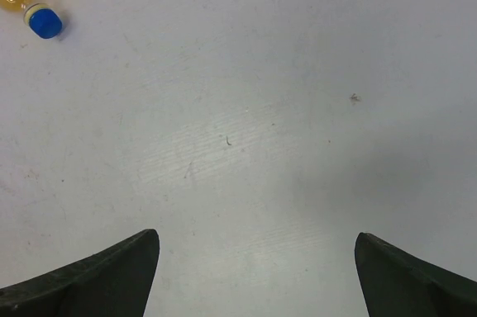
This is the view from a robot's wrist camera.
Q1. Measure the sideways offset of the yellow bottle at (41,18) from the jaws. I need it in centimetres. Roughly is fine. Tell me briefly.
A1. Close to 23 centimetres left.

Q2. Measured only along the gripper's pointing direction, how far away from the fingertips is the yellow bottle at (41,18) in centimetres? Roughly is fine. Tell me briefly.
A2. 28 centimetres along the approach axis.

